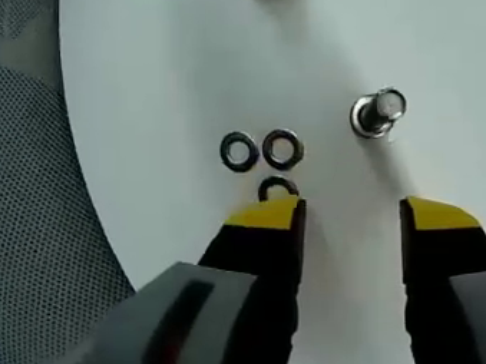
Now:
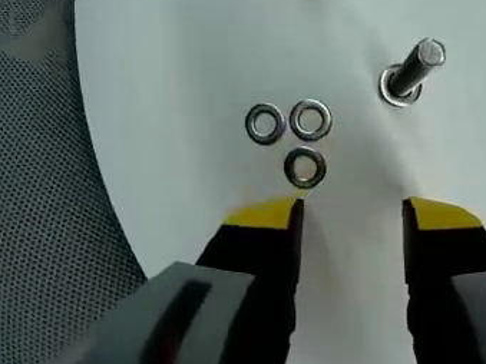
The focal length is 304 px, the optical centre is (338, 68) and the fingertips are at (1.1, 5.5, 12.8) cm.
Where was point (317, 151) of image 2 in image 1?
[290, 180]
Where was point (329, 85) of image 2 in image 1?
[303, 111]
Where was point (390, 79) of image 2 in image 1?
[361, 112]
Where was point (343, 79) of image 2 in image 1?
[316, 107]
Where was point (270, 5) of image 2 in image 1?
[243, 30]
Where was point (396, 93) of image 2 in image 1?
[367, 128]
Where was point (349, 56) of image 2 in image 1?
[322, 83]
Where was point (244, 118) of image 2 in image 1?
[219, 145]
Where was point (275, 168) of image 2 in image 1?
[251, 193]
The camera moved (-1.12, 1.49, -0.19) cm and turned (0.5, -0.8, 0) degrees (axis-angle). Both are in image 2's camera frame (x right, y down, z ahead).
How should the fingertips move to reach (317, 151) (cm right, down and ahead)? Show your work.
Match in image 1: (290, 180)
Lens distortion: too large to triangulate
Estimated depth ≈ 13.6 cm
Right of the camera ≈ -1.0 cm
Down from the camera ≈ 3.9 cm
Offset = (right, down, depth) - fingertips = (-1.0, 3.9, 13.6) - (1.1, 5.5, 12.8) = (-2.1, -1.6, 0.8) cm
Between the fingers? maybe
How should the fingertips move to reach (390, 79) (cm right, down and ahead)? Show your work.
Match in image 1: (361, 112)
Lens distortion: small
Corrected for the turn = (361, 112) rotated by (-0.5, 0.8, 0) degrees = (365, 115)
Disparity in y = 115 - 79 = 36 px
Pixels from centre = 115 - 68 = 47 px
Depth = (focal length × move down - pixels from centre × move ahead) / disparity = (304 × 1.49 - 47 × (-0.19)) / 36 = (452.96 - (-8.93)) / 36 = 461.89 / 36 = 12.8 cm
Right of the camera = (x - centre x) × depth / focal length = (390 - 338) × 12.8 / 304 = 2.2 cm
Down from the camera = (y - centre y) × depth / focal length = (79 - 68) × 12.8 / 304 = 0.5 cm
Offset = (right, down, depth) - fingertips = (2.2, 0.5, 12.8) - (1.1, 5.5, 12.8) = (1.1, -5.0, 0.0) cm
Between the fingers? no
